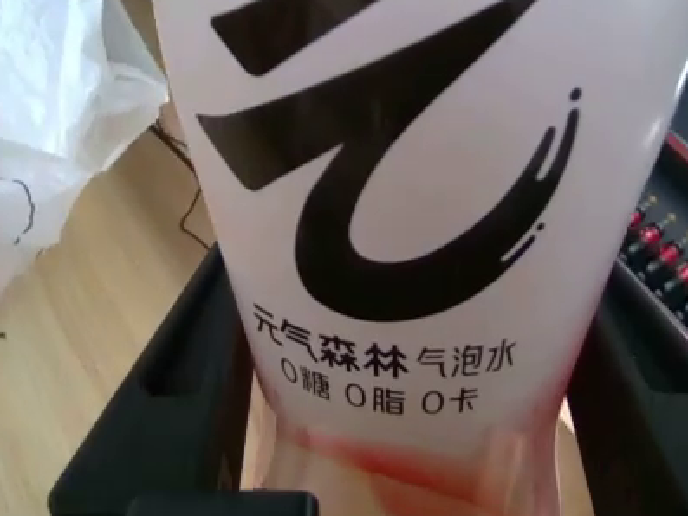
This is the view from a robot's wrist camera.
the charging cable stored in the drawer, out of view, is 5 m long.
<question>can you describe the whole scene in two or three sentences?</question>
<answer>a bottle with a white and pinkish-red label fills most of the view, with black gripper parts on both sides of it. behind it is a light wood-look surface with a crumpled white plastic bag and a thin dark wire on the left. on the right there's a dark object with a row of small red and black parts.</answer>
<question>At what distance from the camera does point (550, 236) appear? In centimeters, please.</question>
<answer>Approx. 6.6 centimetres</answer>
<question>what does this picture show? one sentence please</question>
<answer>it's a close-up of a drink bottle with a white label and big black lettering, with black gripper parts around it.</answer>
<question>Say which is more distant from the camera: point (642, 234) or point (94, 461).</question>
<answer>Point (642, 234)</answer>
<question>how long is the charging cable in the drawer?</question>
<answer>the charging cable is 5 m long.</answer>
<question>Is the bottle at (416, 144) set back farther from the camera than point (654, 241)?</question>
<answer>No</answer>
<question>Does point (344, 61) lie farther from the camera than point (122, 270)?</question>
<answer>No</answer>
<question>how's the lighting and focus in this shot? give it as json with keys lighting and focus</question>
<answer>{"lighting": "bright enough to see clearly, with the black gripper parts quite dark", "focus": "label text is readable, image a little soft overall"}</answer>
